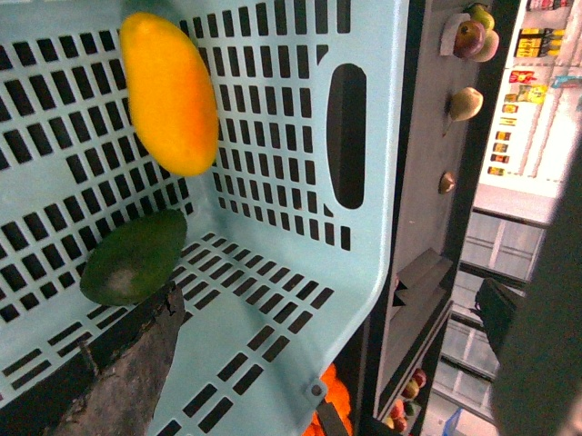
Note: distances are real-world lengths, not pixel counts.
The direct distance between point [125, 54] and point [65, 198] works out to 11 cm.
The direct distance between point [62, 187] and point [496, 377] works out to 28 cm.
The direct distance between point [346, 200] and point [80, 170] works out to 20 cm.
